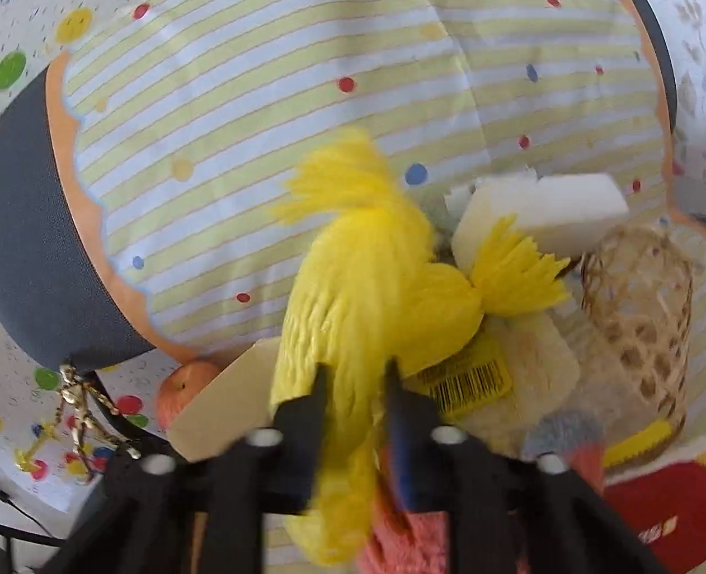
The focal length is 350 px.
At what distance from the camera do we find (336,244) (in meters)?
0.118

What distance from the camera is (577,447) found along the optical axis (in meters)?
0.083

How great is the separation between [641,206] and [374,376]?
1.254 ft

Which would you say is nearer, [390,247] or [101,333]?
[390,247]

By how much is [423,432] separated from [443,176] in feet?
0.579

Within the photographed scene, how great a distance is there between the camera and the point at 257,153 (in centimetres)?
18.8

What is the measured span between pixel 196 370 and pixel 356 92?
0.230m

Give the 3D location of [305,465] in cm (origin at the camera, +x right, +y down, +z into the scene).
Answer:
(-1.1, 4.1, 7.1)

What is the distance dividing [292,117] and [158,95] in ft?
0.308

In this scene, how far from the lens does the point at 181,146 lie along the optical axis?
18.3cm

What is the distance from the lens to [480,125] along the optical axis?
0.672 ft

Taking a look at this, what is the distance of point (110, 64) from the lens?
0.160 meters

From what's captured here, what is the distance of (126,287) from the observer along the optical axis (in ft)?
0.704

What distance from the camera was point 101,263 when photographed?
0.203 m

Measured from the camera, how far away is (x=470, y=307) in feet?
0.467

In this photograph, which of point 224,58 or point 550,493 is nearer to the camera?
point 550,493

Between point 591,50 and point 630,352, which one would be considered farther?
point 591,50

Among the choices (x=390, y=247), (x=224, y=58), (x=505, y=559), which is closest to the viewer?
(x=505, y=559)

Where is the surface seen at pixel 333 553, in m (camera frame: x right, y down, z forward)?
(-0.006, 0.085, 0.086)

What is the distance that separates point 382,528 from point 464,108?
0.237 meters

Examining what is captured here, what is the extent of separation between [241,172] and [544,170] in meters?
0.227

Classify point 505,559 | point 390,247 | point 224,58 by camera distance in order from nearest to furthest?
point 505,559, point 390,247, point 224,58

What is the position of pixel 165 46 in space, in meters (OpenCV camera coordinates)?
(-0.123, -0.158, 0.160)
